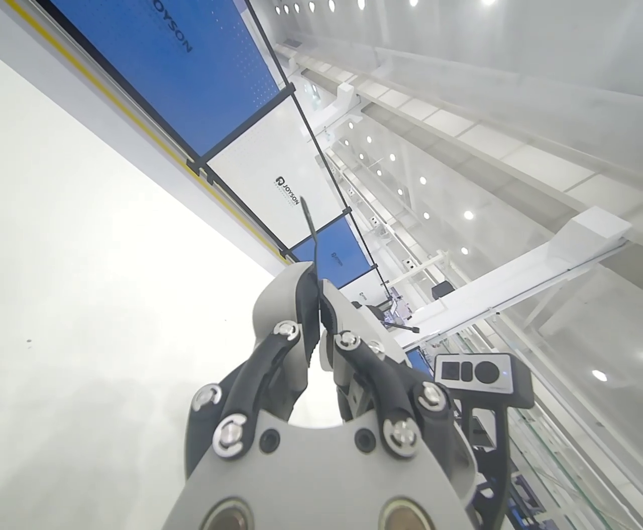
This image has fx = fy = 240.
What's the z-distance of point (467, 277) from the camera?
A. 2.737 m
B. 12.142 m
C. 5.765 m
C
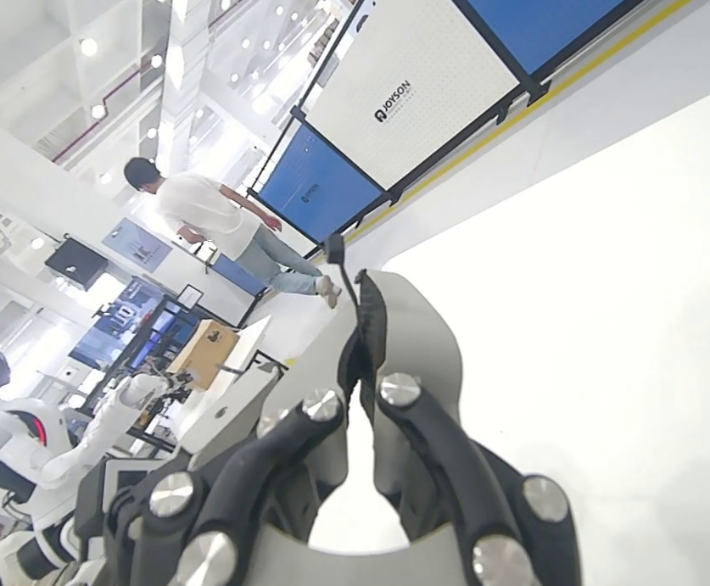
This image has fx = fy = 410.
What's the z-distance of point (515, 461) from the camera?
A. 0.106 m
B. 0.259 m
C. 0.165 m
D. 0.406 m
B
